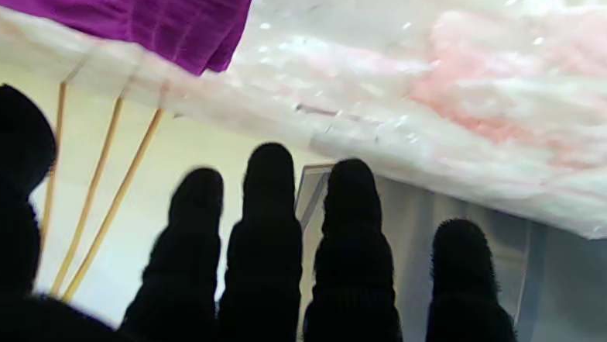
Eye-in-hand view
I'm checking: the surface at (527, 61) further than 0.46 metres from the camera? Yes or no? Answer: no
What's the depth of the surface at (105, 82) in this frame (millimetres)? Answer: The camera is 537 millimetres from the surface at (105, 82).
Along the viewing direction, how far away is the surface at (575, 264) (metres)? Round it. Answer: About 0.63 metres.
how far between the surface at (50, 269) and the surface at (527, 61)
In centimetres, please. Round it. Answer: roughly 64 centimetres
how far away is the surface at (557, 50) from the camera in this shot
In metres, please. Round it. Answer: It's roughly 0.20 metres from the lens.
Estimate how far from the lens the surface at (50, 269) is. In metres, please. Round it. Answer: Its depth is about 0.59 metres.
